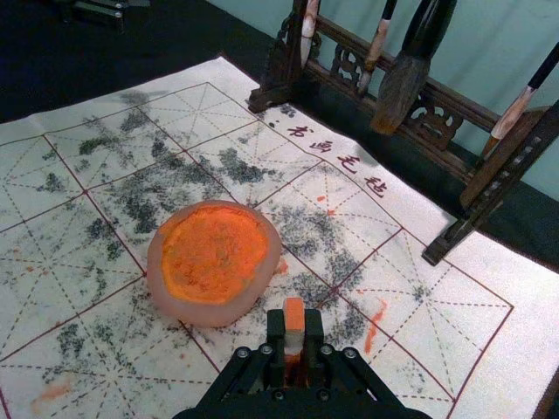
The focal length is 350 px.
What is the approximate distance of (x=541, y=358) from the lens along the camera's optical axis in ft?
0.781

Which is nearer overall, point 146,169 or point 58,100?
point 146,169

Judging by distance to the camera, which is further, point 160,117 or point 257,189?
point 160,117

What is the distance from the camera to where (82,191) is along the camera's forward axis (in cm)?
29.5

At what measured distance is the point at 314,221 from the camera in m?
0.298

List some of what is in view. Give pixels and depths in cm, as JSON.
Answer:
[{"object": "block", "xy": [293, 317], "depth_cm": 14.7}]

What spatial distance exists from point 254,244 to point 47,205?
178mm

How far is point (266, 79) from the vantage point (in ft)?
1.260

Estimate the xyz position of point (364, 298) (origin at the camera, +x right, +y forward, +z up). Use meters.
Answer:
(0.064, 0.252, -0.065)

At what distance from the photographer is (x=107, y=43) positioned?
478mm

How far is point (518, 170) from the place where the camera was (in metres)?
0.237

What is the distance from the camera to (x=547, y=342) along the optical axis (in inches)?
9.63

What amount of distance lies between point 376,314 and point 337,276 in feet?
0.129

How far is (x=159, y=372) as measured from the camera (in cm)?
21.1

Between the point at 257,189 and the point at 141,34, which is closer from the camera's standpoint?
the point at 257,189

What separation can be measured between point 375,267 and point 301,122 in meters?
0.201

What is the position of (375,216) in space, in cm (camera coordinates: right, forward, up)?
(8.7, 30.5, -0.6)

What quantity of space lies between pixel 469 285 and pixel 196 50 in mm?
453
